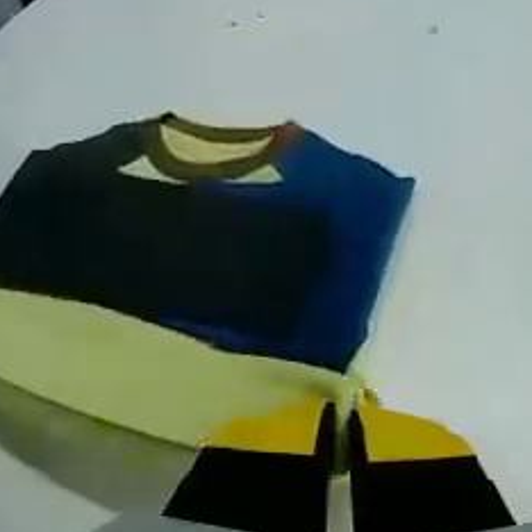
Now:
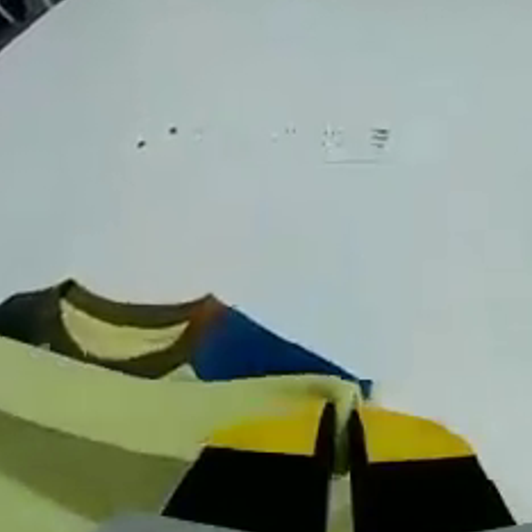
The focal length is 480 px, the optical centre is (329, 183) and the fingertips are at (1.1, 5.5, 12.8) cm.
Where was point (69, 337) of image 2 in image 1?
[167, 150]
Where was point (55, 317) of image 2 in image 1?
[156, 136]
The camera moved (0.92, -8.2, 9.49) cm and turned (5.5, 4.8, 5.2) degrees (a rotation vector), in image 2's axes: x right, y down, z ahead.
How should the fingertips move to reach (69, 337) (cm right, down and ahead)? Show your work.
In image 1: (167, 150)
Lens distortion: too large to triangulate
Depth by eye ~ 28.1 cm
Right of the camera ~ -17.7 cm
Down from the camera ~ 10.5 cm
Offset = (right, down, depth) - fingertips = (-17.7, 10.5, 28.1) - (1.1, 5.5, 12.8) = (-18.8, 5.0, 15.3) cm
Between the fingers? no
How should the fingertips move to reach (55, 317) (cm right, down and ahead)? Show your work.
In image 1: (156, 136)
Lens distortion: too large to triangulate
Depth by eye ~ 29.4 cm
Right of the camera ~ -19.6 cm
Down from the camera ~ 9.6 cm
Offset = (right, down, depth) - fingertips = (-19.6, 9.6, 29.4) - (1.1, 5.5, 12.8) = (-20.7, 4.1, 16.6) cm
Between the fingers? no
